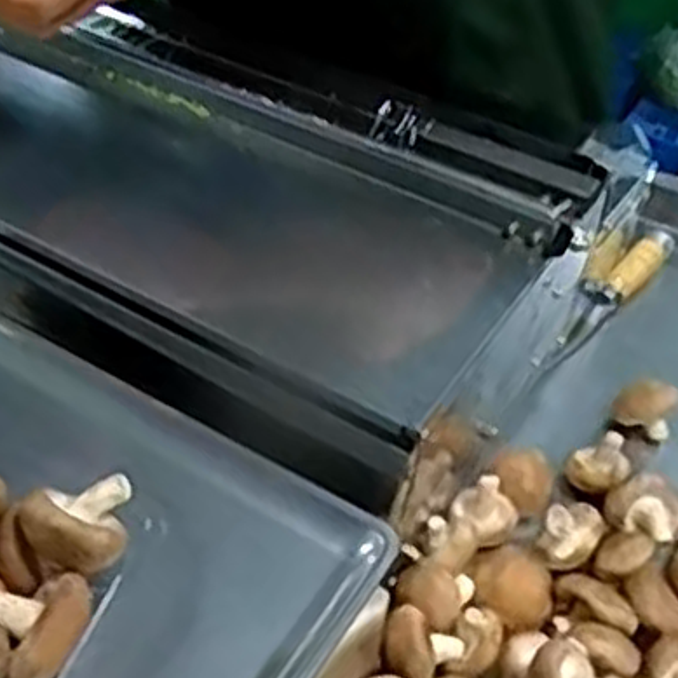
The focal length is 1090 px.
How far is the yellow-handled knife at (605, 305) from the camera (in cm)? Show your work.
Opposite edges: (544, 361), (674, 239)
Physical span across the line of sight ~ 13.7 cm
Span in pixels = sqrt((674 - 544)**2 + (361 - 239)**2) = 178 px
Distance from the camera = focal length * physical span / span in pixels = 1090 * 13.7 / 178 = 83.9 cm
